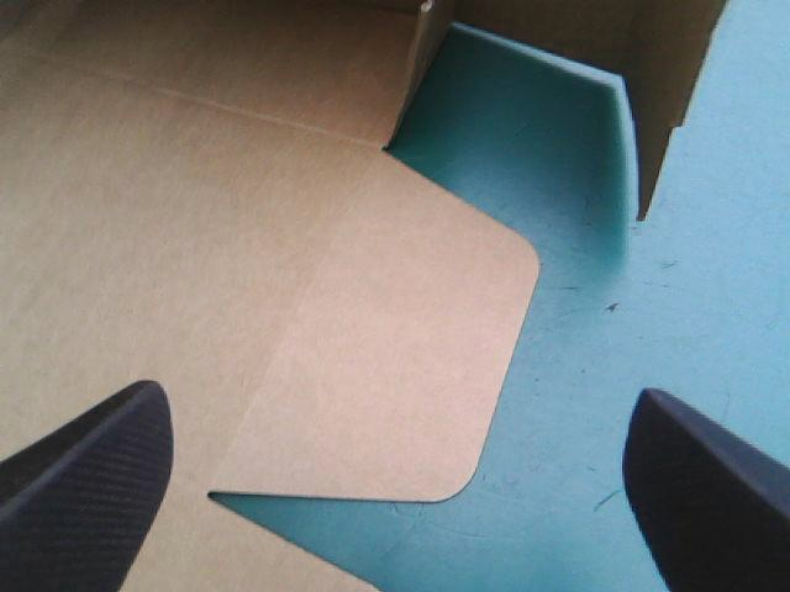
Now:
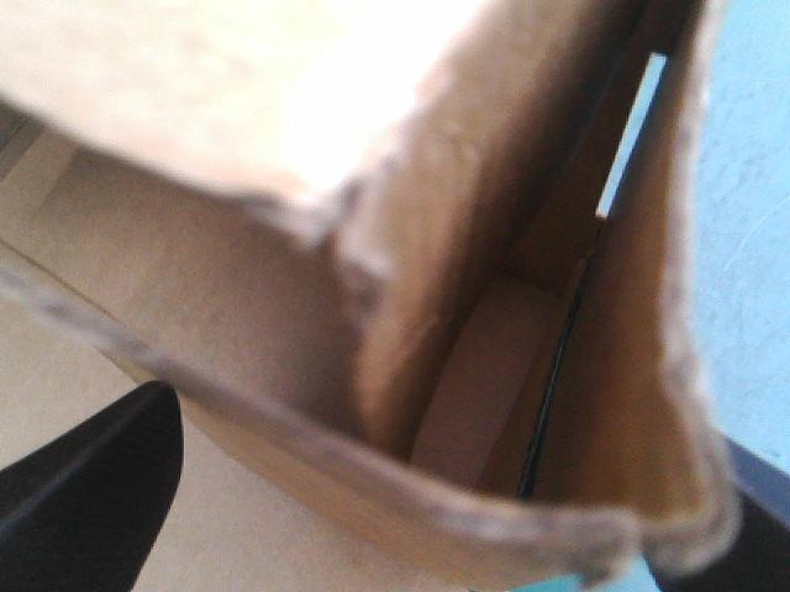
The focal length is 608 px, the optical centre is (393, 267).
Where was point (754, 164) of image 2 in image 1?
out of view
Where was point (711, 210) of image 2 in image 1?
out of view
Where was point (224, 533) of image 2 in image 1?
[224, 168]
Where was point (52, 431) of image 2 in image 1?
[82, 147]
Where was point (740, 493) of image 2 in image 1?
on the gripper
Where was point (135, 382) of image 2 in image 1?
[138, 111]
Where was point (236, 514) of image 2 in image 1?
[230, 158]
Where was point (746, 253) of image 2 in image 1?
out of view
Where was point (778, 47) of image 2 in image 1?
out of view
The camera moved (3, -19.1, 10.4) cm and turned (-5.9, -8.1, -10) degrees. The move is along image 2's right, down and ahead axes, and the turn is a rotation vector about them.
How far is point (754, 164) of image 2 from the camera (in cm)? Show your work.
Match in image 1: out of view, so can't triangulate
Depth by eye ≈ 24.1 cm
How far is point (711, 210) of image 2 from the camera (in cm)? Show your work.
Match in image 1: out of view, so can't triangulate
Depth by eye ≈ 23.8 cm
